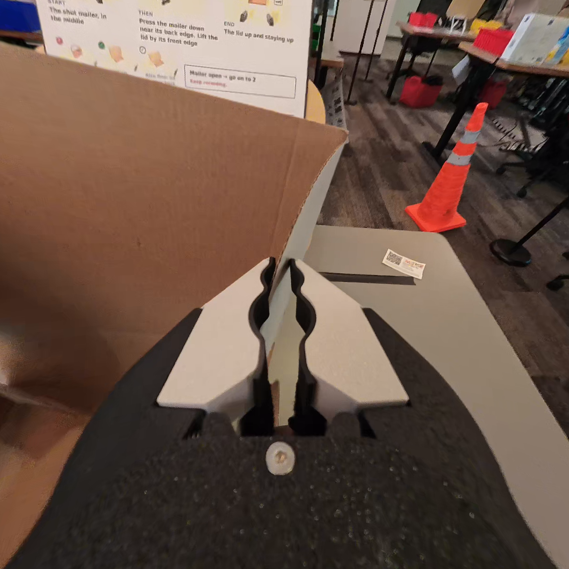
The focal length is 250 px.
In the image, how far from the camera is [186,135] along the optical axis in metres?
0.140

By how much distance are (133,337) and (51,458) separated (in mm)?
190

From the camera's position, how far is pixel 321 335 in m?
0.083

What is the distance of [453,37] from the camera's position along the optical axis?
2.820m

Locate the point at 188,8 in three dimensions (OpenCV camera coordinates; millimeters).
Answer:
(-102, -293, 268)

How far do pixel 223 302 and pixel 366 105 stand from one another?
164.35 inches

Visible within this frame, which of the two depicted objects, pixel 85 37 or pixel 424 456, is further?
pixel 85 37

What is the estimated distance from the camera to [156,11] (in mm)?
267

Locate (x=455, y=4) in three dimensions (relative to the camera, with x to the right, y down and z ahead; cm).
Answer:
(195.0, -318.9, 286.1)

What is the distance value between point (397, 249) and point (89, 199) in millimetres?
582

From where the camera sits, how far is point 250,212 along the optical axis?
16.5cm

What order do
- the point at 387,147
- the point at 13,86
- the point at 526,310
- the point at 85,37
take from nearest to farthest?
the point at 13,86
the point at 85,37
the point at 526,310
the point at 387,147

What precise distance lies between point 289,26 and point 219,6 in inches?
3.04

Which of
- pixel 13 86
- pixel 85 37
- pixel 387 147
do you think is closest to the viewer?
pixel 13 86

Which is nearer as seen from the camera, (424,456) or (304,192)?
(424,456)

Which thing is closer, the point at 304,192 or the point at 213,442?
the point at 213,442

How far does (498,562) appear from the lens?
0.038 m

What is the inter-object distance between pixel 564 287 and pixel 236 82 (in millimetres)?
2154

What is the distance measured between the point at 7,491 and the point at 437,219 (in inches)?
81.05

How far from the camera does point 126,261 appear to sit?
0.197 metres

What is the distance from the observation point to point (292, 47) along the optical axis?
0.933ft

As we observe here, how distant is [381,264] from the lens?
1.817ft

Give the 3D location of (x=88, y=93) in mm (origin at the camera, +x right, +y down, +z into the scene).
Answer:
(-100, -98, 129)
